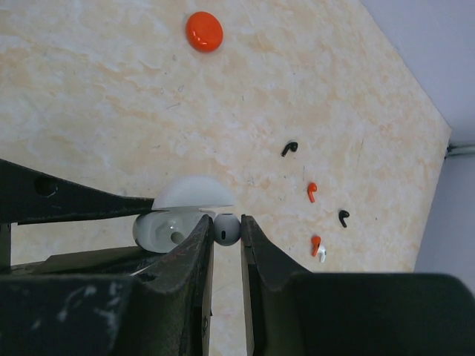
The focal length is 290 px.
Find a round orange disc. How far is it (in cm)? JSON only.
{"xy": [203, 26], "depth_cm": 36.1}
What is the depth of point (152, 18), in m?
0.348
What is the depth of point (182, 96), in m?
0.363
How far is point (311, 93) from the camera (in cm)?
47.9
